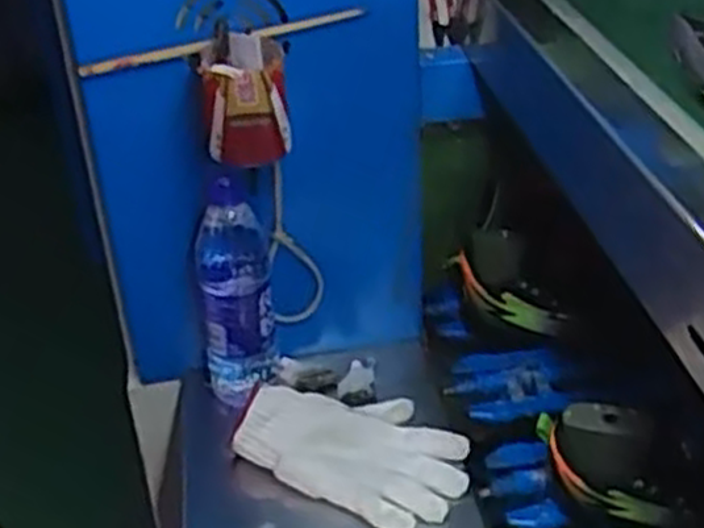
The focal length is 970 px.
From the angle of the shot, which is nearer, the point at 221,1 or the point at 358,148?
the point at 221,1

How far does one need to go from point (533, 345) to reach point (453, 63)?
32.4cm

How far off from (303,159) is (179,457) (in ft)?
1.046

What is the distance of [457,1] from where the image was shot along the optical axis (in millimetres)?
857

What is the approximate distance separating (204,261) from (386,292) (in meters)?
0.242

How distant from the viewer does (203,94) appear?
2.634 ft

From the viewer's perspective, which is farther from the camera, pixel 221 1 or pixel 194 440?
pixel 194 440

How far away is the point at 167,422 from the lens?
0.989 m

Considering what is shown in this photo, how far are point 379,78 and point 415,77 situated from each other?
0.045 metres

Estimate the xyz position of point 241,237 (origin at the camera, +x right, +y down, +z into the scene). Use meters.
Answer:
(-0.096, -0.024, 0.873)

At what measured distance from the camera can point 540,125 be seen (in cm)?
67.6

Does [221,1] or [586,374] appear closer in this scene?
[221,1]

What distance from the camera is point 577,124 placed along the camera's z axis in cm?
61.0

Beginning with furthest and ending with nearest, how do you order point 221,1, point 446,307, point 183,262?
1. point 446,307
2. point 183,262
3. point 221,1

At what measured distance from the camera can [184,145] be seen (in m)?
0.833

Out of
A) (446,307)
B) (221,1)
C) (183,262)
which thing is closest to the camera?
(221,1)

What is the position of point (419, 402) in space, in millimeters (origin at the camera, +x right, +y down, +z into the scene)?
(63, 128, 911)

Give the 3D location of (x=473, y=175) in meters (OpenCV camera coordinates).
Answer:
(0.123, -0.090, 0.973)

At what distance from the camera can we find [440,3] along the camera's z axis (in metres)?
0.856

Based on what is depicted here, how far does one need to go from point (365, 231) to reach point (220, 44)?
29.7 centimetres

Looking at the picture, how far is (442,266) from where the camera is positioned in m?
1.048

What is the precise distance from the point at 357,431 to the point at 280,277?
0.165 metres

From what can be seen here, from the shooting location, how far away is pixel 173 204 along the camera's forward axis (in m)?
0.871
